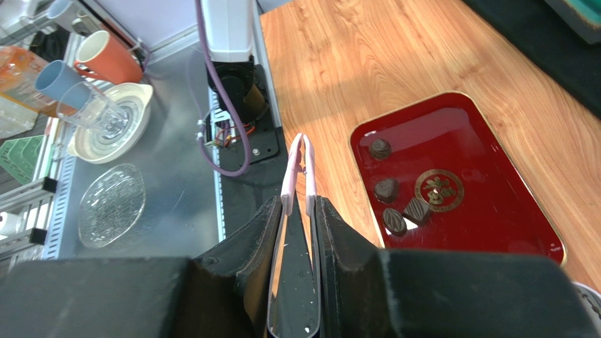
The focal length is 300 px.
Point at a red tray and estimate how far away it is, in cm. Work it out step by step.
Location: (493, 211)
Edges: (384, 242), (511, 162)
Span in pixels = √((511 − 384)² + (242 − 162)²) = 150 px
Physical span ≈ 17.6 cm
Distance from the camera = focal length × physical span / span in pixels = 300 × 17.6 / 150 = 35.2 cm
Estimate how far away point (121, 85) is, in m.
0.648
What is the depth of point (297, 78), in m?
0.525
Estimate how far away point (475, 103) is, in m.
0.381
